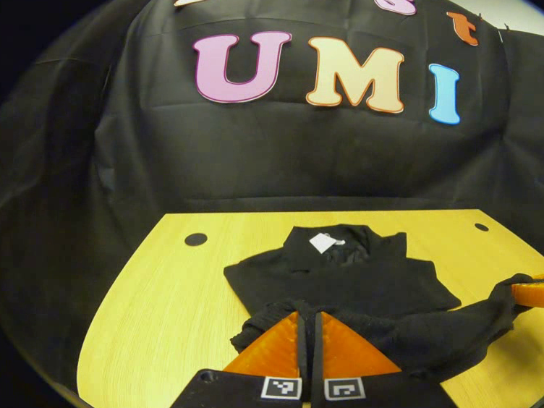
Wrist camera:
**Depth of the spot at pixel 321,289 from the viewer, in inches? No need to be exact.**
About 12 inches from the camera.

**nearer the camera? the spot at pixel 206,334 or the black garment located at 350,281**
The spot at pixel 206,334 sits closer.

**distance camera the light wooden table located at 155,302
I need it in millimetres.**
278 millimetres.

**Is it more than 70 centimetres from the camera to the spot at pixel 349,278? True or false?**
False.

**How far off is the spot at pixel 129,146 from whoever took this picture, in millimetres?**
Estimated at 666 millimetres.

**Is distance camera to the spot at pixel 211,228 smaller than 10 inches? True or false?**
False.

